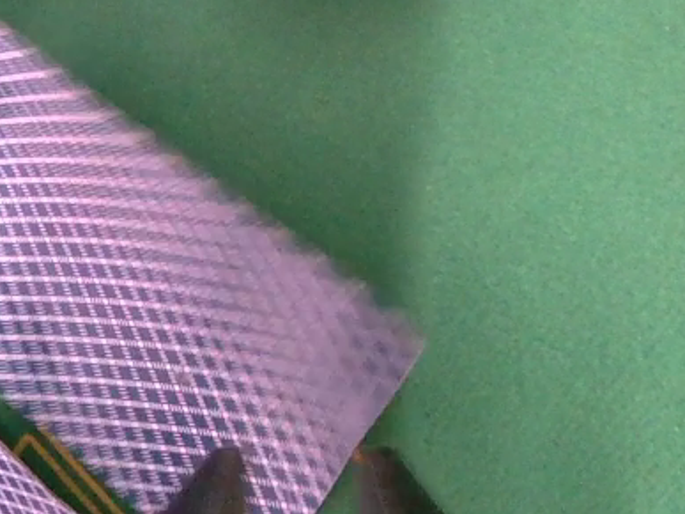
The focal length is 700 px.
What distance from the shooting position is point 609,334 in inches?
3.68

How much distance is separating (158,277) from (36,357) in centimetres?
3.0

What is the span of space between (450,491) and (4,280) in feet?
0.28

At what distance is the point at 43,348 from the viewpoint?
119mm

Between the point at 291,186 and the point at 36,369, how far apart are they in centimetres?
5.9

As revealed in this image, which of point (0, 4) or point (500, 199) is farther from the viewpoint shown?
point (0, 4)

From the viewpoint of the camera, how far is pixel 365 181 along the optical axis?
0.10m

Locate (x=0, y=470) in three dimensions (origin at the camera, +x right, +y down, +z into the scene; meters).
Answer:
(-0.063, 0.039, 0.124)

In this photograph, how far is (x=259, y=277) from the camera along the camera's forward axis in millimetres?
106

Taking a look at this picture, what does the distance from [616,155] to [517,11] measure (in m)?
0.02

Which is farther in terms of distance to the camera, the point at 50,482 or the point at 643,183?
the point at 50,482

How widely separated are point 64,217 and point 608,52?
0.285ft

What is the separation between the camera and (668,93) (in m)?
0.09

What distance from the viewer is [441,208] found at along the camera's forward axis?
98 millimetres

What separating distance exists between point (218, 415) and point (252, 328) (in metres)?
0.02

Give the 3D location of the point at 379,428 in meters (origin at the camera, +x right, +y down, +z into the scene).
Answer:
(0.005, 0.025, 0.105)

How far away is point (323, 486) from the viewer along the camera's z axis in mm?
107

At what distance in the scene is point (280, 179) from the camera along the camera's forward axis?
10.4 cm

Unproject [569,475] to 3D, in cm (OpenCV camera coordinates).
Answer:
(3.1, 3.0, 9.7)

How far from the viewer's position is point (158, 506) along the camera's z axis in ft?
0.24
